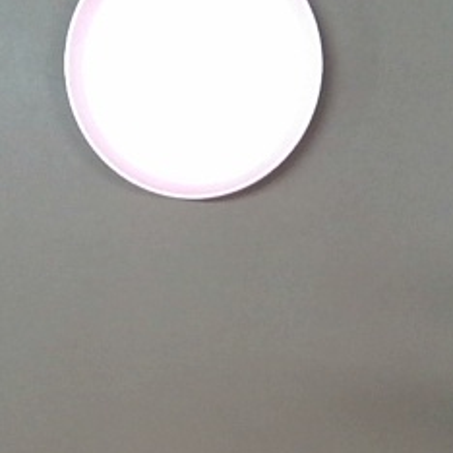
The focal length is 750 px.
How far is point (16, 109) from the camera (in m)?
0.610
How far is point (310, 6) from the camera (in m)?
0.576
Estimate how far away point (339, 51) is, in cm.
58.3
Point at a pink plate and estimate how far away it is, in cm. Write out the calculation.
Location: (190, 47)
Edge pixels: (64, 64), (322, 64)
Size in the image = 322 - 64 = 258 px
True size ≈ 19.8 cm
Distance from the camera = focal length × true size / size in the image = 750 × 19.8 / 258 = 57.6 cm
